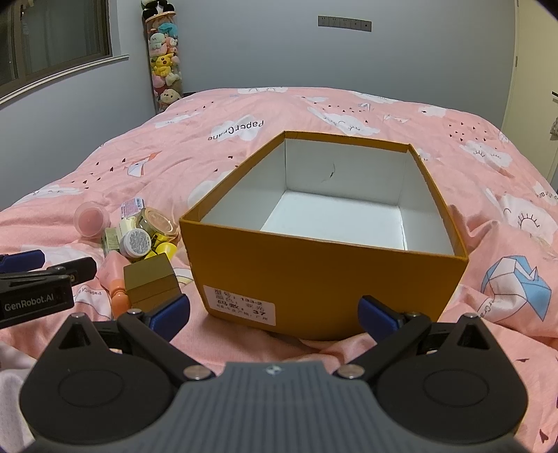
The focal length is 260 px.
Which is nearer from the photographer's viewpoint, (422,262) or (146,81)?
(422,262)

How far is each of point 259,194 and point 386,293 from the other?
0.230 meters

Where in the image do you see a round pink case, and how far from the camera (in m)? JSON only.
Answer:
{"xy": [90, 219], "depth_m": 0.368}

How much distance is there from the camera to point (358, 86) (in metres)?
1.822

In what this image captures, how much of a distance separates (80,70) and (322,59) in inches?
70.61

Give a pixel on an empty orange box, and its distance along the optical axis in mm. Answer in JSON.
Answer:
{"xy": [314, 265], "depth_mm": 178}

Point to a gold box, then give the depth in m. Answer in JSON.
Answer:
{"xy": [151, 280], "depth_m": 0.251}

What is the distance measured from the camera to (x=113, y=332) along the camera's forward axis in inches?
3.01

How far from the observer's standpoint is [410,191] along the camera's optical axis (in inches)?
13.24

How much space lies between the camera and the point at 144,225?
14.67 inches

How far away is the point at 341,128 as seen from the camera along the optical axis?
746 mm

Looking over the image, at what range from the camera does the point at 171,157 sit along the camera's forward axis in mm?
607

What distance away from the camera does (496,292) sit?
200 mm

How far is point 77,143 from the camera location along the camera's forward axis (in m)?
1.256

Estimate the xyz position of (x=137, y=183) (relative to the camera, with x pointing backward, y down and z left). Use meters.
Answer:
(-0.499, -0.111, 0.290)

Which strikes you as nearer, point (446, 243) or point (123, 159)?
point (446, 243)

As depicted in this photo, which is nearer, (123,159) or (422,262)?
(422,262)

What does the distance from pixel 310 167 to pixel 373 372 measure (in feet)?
1.355

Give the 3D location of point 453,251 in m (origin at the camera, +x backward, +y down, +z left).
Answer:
(-0.159, 0.012, -0.131)

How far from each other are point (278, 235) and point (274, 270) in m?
0.032

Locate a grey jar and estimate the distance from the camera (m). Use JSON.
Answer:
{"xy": [136, 244], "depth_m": 0.320}
